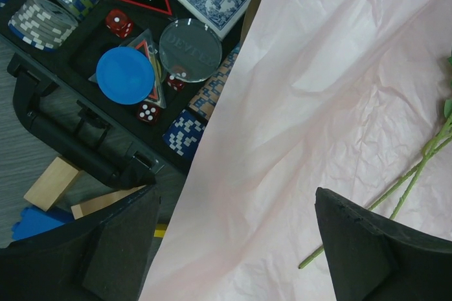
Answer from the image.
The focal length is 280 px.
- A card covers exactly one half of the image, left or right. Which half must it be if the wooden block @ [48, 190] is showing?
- right
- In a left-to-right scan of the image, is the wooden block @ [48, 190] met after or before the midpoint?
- before
